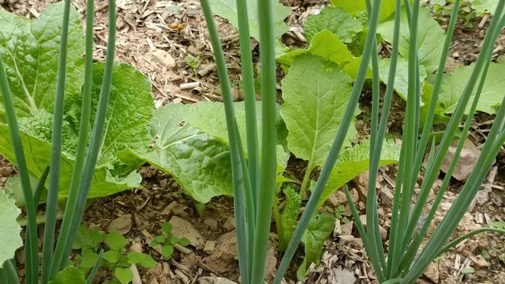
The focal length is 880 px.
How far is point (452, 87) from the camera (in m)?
0.909
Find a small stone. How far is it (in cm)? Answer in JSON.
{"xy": [462, 161], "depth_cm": 87.5}
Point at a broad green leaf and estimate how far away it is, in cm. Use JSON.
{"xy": [220, 122], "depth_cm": 76.4}
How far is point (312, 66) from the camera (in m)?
0.828
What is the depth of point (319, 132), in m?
0.822
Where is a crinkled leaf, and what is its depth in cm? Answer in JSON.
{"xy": [315, 106], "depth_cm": 82.3}
